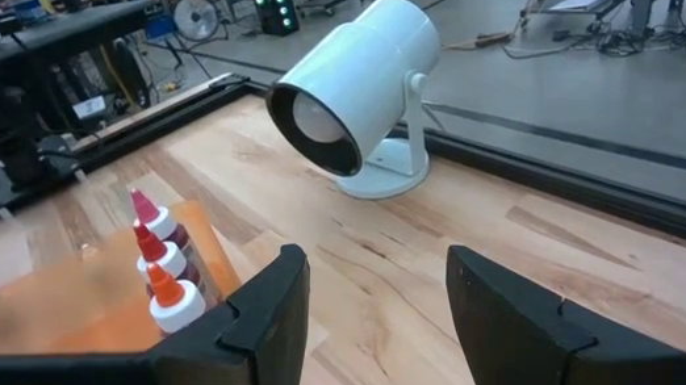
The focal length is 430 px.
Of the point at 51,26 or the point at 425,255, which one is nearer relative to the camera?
the point at 425,255

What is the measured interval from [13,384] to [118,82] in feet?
6.307

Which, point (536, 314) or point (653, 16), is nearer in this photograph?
point (536, 314)

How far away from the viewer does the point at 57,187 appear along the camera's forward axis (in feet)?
2.078

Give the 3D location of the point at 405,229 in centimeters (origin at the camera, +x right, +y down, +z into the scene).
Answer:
(5.7, 3.4, 39.1)

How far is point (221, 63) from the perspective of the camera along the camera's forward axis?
3.846 metres

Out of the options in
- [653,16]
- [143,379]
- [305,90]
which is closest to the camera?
[143,379]

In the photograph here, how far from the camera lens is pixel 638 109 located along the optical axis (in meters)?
2.065

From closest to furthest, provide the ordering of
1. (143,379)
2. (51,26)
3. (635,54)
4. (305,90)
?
(143,379), (305,90), (51,26), (635,54)

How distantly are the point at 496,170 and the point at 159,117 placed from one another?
0.596 metres

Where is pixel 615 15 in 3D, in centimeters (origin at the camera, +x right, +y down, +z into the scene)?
(192.2, -125.1, 298.1)

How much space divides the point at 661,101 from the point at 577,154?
0.612 metres

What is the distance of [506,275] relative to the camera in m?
0.086

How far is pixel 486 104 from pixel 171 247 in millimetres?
2412

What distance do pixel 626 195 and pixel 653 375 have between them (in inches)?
14.05

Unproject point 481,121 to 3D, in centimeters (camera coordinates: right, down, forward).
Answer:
(74.3, -38.1, 228.6)

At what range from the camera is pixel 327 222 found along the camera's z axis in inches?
16.76

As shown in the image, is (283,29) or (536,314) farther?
(283,29)

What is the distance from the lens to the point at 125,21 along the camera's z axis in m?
1.228

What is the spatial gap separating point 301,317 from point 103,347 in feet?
1.118

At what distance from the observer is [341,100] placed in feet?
1.123

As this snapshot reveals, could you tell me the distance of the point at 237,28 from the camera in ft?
15.951

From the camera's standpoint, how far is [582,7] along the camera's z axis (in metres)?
2.822
